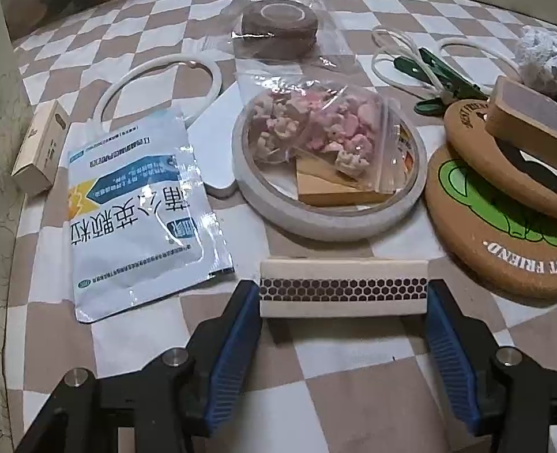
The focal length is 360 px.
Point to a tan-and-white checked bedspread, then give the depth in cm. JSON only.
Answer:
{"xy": [354, 403], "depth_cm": 10.4}

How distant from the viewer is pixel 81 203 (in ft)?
0.47

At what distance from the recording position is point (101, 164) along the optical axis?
0.493 ft

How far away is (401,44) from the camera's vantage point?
22.4 centimetres

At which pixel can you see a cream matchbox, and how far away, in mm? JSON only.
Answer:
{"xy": [342, 296], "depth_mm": 109}

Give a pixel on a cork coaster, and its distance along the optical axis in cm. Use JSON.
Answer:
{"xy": [515, 241], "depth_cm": 12.2}

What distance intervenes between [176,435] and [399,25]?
0.30 metres

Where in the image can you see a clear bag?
(325, 131)

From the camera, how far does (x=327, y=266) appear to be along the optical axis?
0.11 meters

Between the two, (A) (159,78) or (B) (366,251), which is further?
(A) (159,78)

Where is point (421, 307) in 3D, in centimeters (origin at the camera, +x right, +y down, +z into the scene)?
(4.6, 2.7, 10.6)

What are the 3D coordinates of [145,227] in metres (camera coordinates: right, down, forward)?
(-0.054, 0.001, 0.136)

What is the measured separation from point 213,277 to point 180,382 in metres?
0.06

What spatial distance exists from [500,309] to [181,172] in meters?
0.14

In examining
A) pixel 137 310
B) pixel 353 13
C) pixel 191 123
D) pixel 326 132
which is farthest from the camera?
pixel 353 13

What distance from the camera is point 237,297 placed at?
0.11 m

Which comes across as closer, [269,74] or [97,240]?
[97,240]

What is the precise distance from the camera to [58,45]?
257 mm

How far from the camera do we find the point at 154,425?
62 millimetres

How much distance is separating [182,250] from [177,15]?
0.23 metres

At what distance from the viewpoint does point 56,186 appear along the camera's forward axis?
0.522 feet

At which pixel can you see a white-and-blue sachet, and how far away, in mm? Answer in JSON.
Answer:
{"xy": [140, 206], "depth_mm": 139}
